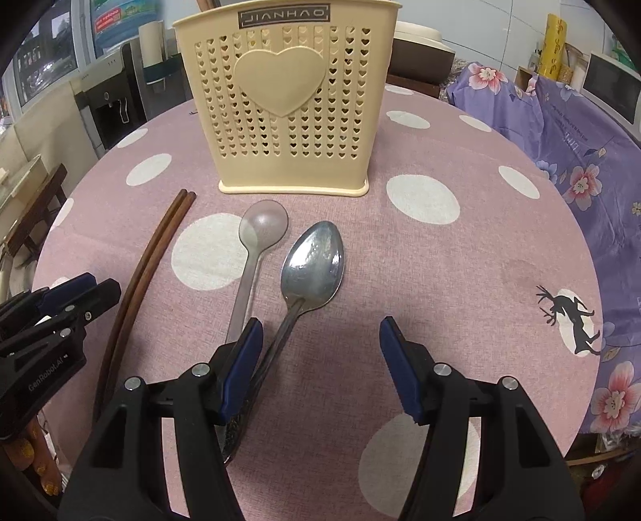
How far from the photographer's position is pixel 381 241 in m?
0.170

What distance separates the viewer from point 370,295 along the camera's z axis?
0.146 metres

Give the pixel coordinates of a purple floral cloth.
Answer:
(561, 140)

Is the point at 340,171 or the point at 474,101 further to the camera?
the point at 474,101

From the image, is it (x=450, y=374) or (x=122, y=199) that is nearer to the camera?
(x=450, y=374)

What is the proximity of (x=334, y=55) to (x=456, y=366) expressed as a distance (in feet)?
0.639

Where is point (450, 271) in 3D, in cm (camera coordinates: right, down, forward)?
(9.1, 0.9, 15.7)

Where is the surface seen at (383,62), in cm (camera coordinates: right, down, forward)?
(3.8, -11.8, 11.0)

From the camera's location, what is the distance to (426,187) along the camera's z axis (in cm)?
21.2

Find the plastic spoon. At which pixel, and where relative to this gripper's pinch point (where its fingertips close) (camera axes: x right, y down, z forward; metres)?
[263,228], offset (-0.040, -0.057, 0.032)

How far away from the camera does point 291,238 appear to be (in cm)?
17.2

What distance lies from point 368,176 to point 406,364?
0.179m

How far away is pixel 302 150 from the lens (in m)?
0.170

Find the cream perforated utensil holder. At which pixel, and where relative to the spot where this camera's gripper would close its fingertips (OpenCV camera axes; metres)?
(289, 100), offset (-0.022, -0.139, 0.005)

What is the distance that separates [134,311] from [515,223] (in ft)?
1.111

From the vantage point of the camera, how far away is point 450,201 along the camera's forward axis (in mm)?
203

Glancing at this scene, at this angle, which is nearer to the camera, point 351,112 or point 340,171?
point 351,112

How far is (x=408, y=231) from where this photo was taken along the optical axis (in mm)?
178

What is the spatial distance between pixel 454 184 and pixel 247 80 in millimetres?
212

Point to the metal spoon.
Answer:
(315, 264)

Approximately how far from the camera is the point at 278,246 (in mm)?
168
